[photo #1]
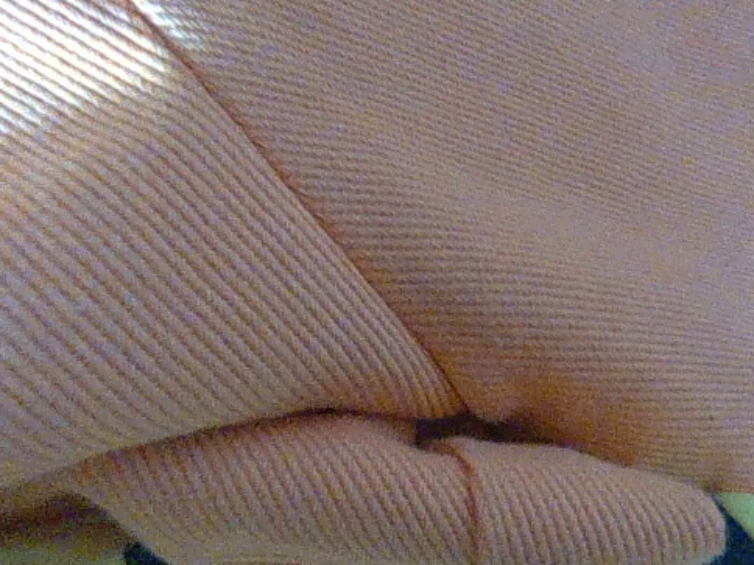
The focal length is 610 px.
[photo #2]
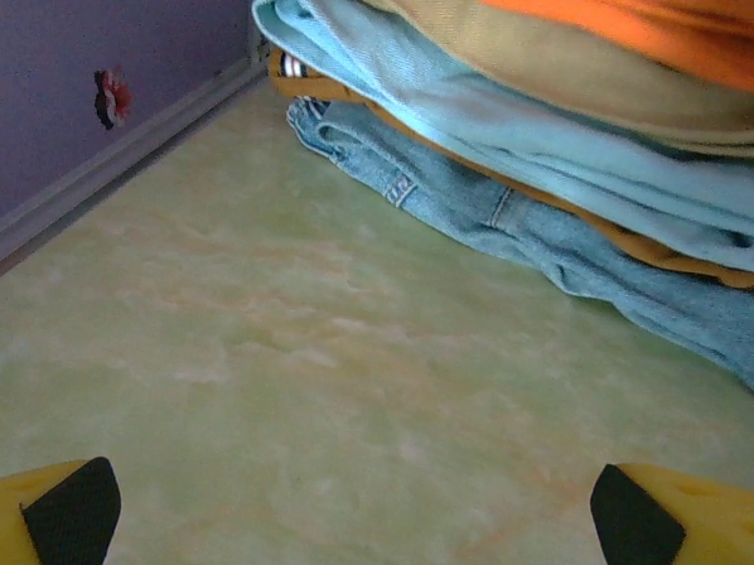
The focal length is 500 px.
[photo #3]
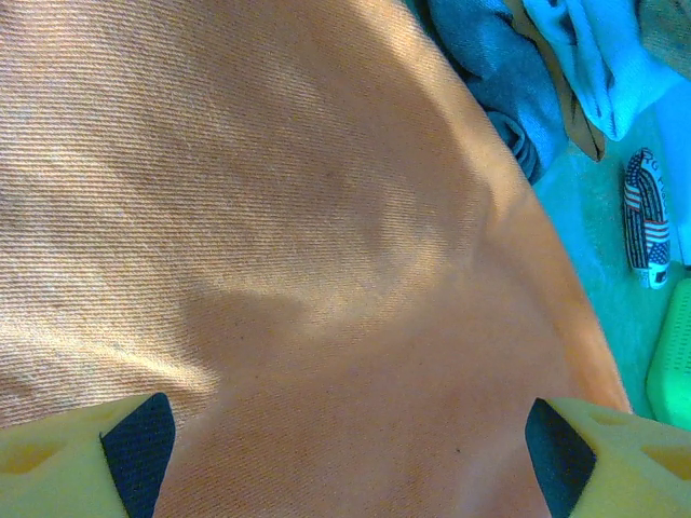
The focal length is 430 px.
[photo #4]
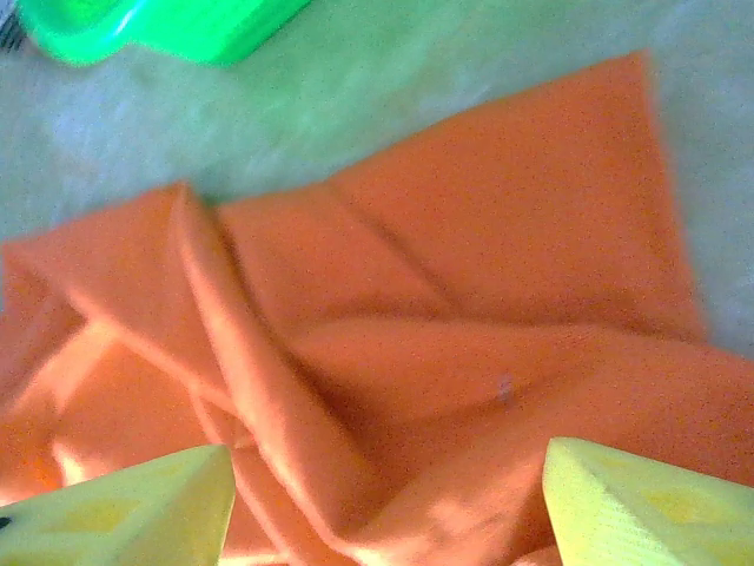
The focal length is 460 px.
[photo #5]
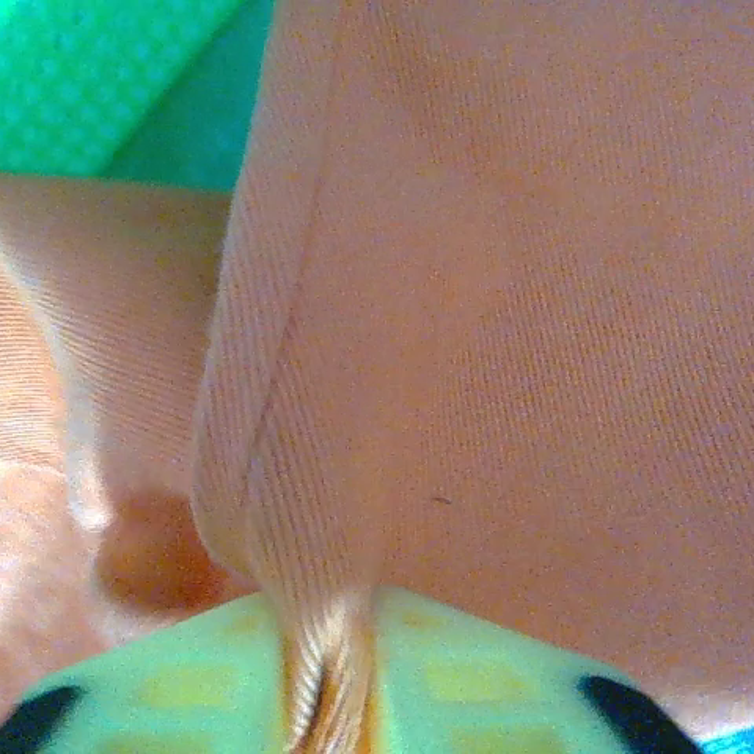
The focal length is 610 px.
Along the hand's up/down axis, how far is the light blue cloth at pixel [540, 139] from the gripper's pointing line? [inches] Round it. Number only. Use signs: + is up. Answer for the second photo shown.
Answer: 1
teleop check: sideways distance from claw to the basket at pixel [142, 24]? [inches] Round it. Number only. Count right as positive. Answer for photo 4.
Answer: -4
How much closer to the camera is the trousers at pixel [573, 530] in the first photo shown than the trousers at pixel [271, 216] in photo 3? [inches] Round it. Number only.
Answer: 3
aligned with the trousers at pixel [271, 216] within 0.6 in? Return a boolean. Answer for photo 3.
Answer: False
